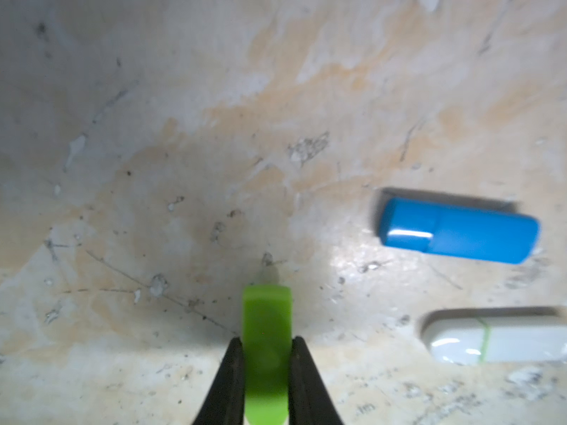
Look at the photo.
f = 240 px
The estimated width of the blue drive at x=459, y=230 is 1.7 centimetres.
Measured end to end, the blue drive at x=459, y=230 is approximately 5.3 centimetres.
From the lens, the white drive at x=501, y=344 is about 9.5 centimetres away.
